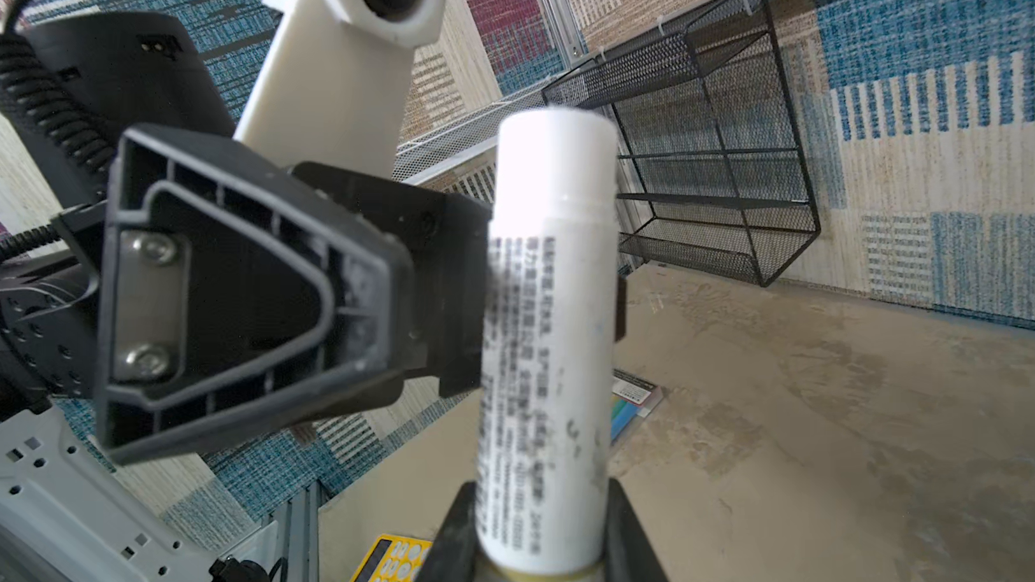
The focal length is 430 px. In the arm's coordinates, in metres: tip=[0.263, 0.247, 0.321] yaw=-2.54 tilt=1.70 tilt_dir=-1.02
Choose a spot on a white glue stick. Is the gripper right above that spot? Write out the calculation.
White glue stick: pixel (551, 260)
Where the gripper would land: below the picture
Error right in the picture ≈ 0.023 m
Error up in the picture ≈ -0.006 m (measured parallel to the ground, though from here the point appears above the landing spot)
Picture right, in the arm's axes = (cos(yaw), sin(yaw)) = (cos(-2.54), sin(-2.54)) = (-0.824, -0.566)
Picture up, in the arm's axes = (-sin(yaw), cos(yaw)) = (0.566, -0.824)
Move = error right · picture right + error up · picture up = 0.023 · (-0.824, -0.566) + (-0.006) · (0.566, -0.824) = (-0.022, -0.008) m
New position = tip + move = (0.263, 0.247) + (-0.022, -0.008) = (0.241, 0.239) m
Length of the move = √((-0.022)² + (-0.008)²) = 0.023 m
Lined up (within 0.02 m)? 0.023 ≥ 0.02, so no
